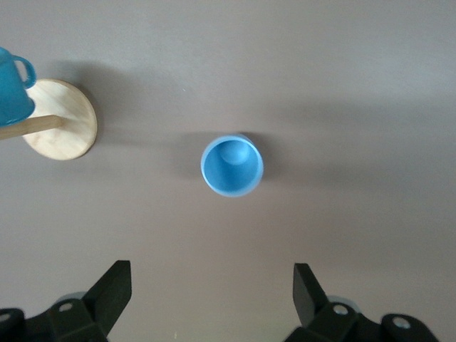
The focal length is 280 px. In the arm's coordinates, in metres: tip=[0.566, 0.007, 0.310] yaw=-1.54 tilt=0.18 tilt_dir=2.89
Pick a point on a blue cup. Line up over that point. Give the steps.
Blue cup: pixel (231, 160)
Spot straight below the gripper: (232, 165)
Error right in the image: about -0.002 m
Error up in the image: about 0.006 m
Image right, in the arm's axes = (cos(yaw), sin(yaw)) = (cos(-1.54), sin(-1.54)) = (0.031, -1.000)
Image up, in the arm's axes = (-sin(yaw), cos(yaw)) = (1.000, 0.031)
Move = error right * image right + error up * image up = -0.002 * (0.031, -1.000) + 0.006 * (1.000, 0.031) = (0.006, 0.002) m
New position = tip + move = (0.566, 0.007) + (0.006, 0.002) = (0.572, 0.009) m
Length of the move = sqrt(0.006^2 + 0.002^2) = 0.006 m
Lined up before the move (within 0.02 m)? 0.006 < 0.02, so yes
